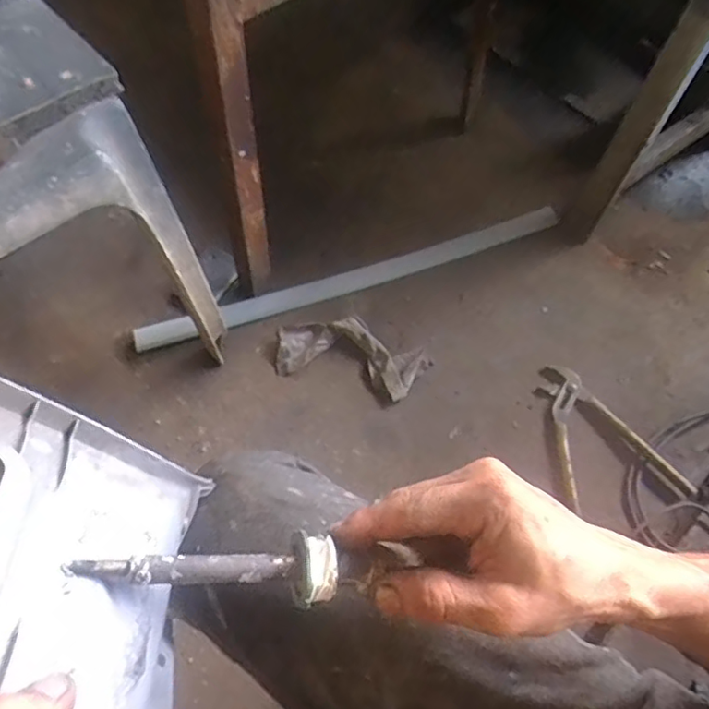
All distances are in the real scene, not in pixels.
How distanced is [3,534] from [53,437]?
6.2cm

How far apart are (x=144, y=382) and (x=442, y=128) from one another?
713 mm

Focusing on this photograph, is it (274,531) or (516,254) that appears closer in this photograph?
(274,531)

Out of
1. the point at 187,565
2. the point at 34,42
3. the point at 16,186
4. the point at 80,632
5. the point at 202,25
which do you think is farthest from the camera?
the point at 202,25

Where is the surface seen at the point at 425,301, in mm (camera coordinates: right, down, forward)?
(109, -82, 903)

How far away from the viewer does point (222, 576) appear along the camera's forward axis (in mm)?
258

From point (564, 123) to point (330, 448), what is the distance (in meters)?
0.73

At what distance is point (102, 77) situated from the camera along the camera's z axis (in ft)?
1.69

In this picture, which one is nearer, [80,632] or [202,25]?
[80,632]

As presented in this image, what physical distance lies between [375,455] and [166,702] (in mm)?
494

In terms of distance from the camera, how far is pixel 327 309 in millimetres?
896

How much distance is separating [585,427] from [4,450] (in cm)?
74.3

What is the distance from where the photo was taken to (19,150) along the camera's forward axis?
1.642 feet

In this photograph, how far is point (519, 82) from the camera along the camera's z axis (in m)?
1.19

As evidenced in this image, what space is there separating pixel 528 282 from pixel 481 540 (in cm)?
75.6

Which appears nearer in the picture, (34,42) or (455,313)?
(34,42)

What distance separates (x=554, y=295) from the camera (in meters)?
0.95

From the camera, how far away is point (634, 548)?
0.981 ft

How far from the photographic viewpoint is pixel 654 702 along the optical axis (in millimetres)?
370

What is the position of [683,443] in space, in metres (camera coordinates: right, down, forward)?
(0.459, 0.124, 0.818)

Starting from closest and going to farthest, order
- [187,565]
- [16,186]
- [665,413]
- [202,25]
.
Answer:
[187,565]
[16,186]
[202,25]
[665,413]

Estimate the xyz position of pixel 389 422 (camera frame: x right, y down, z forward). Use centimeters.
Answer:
(4.8, 9.4, 81.6)

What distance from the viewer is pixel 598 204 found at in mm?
1017
